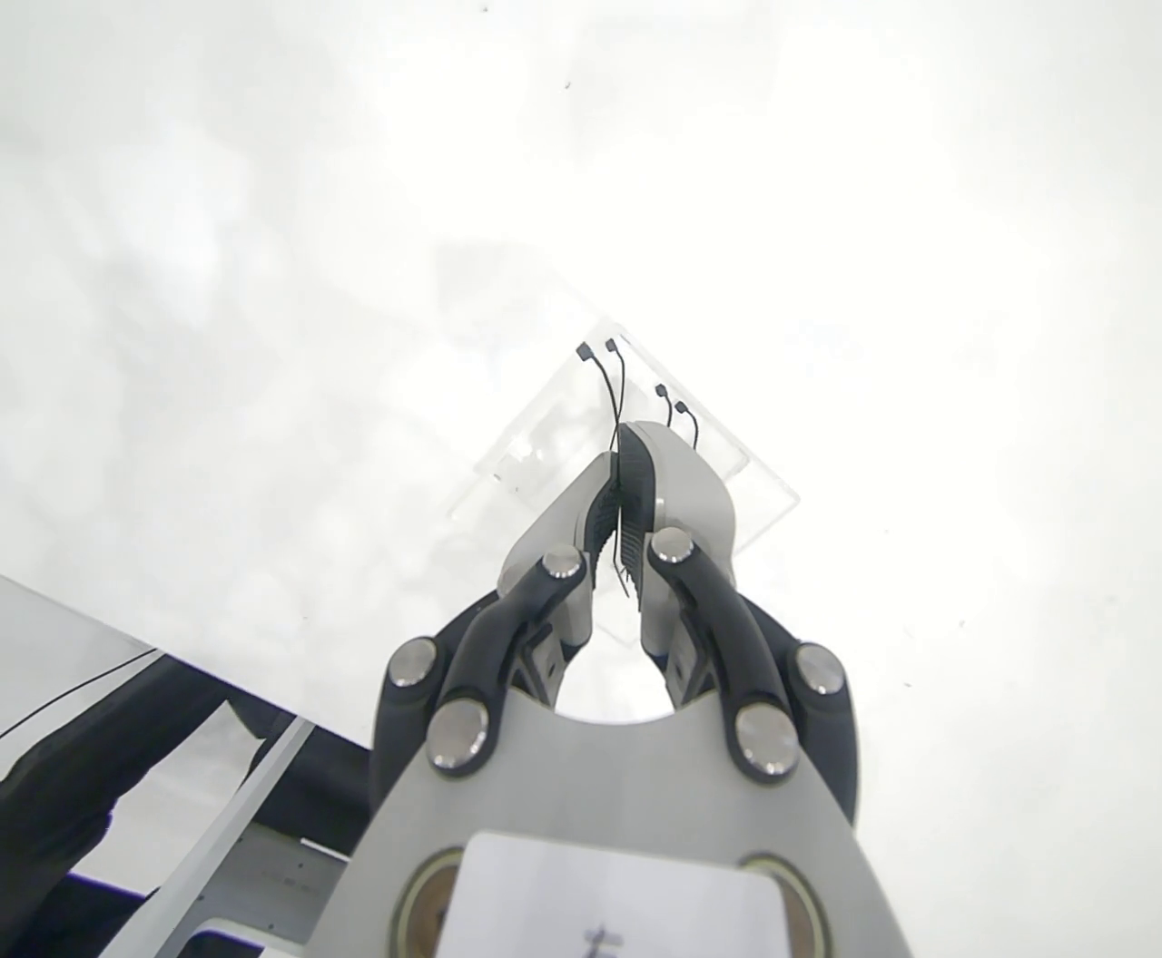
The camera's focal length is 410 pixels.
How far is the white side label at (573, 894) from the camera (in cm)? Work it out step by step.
True size ≈ 3.5 cm
Endpoints: (453, 894), (780, 894)
Apparent size = 780 − 453 = 327 px
Depth = focal length × true size ÷ apparent size = 410 × 3.5 ÷ 327 = 4.4 cm
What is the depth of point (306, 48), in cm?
13.4
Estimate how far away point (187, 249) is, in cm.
15.1
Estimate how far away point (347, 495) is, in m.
0.18
